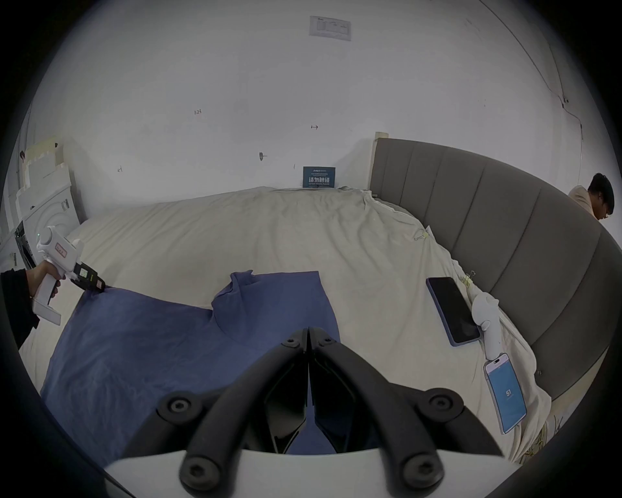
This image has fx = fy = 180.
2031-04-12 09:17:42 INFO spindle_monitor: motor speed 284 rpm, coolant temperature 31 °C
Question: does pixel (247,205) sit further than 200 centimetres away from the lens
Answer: no

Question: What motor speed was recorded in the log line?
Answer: 284 rpm

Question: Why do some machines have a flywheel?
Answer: A flywheel stores rotational energy and helps keep the machine's speed steady.

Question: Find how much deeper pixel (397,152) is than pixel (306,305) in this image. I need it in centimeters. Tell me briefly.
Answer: 33.4 centimetres farther.

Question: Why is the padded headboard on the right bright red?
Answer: The padded headboard isn't red; it is grey.

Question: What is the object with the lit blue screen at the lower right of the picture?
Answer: It looks like a smartphone with its screen on.

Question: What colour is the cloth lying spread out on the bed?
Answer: The cloth on the bed is dark blue.

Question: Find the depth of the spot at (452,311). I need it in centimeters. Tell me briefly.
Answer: Somewhere near 28.0 centimetres.

